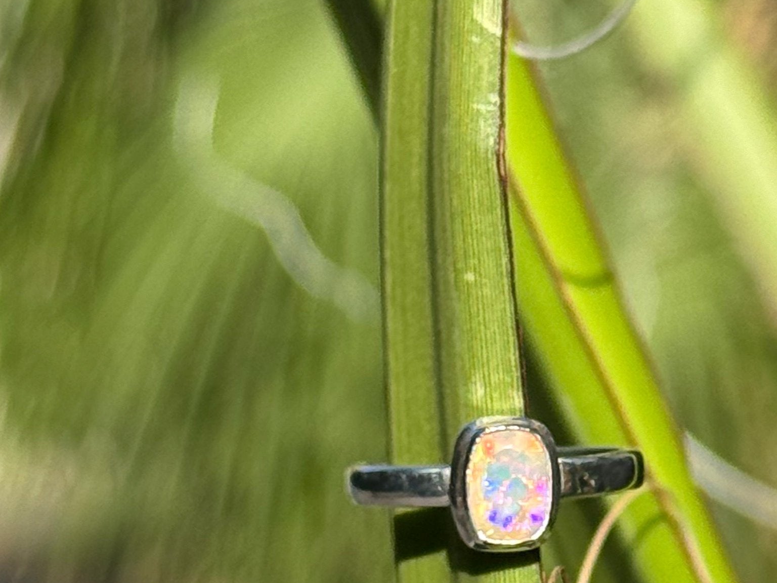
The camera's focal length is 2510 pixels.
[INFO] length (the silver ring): 0.8 in
